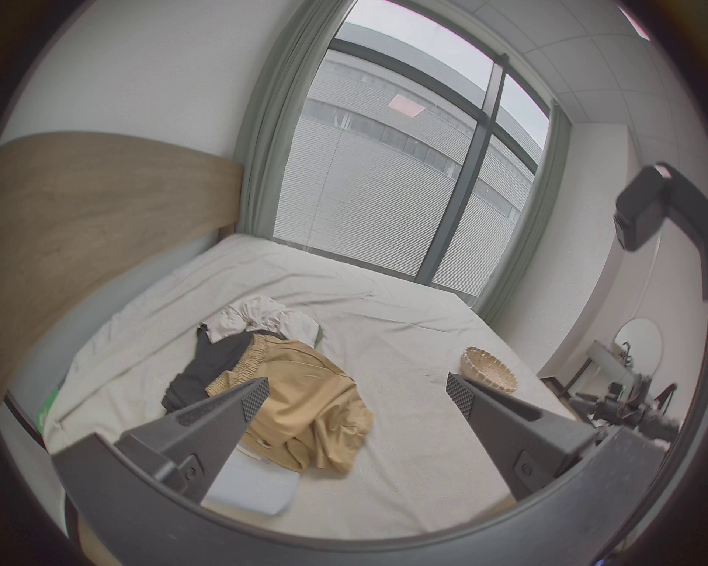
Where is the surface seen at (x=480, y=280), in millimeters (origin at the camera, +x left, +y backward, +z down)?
(-1287, -1700, -29)

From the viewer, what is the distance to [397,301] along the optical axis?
109.2cm

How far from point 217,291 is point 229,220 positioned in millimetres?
675

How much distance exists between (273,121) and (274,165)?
290mm

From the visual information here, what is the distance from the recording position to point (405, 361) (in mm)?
646

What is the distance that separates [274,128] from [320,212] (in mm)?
656

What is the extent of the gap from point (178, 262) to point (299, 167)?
99.7 centimetres

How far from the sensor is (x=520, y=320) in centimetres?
151.6

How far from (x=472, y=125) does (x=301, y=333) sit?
2.035 metres

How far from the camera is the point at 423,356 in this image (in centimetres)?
69.9

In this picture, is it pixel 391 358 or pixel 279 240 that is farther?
pixel 279 240

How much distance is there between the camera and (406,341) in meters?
0.756

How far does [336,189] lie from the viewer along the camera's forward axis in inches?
51.55

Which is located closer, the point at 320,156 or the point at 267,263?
the point at 267,263

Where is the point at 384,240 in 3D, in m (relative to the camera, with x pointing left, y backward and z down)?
(-0.261, -1.523, -0.351)

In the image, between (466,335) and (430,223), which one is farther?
(430,223)

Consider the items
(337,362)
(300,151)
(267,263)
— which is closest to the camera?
(337,362)

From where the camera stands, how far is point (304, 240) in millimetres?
1425

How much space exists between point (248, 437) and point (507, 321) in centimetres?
229.7

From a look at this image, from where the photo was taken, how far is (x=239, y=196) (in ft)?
3.613

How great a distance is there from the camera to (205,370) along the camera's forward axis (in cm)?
31.3

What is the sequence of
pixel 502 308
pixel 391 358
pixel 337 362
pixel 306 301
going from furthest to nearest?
pixel 502 308
pixel 306 301
pixel 391 358
pixel 337 362

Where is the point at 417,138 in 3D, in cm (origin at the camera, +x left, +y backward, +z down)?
(-50.2, -120.6, -111.6)
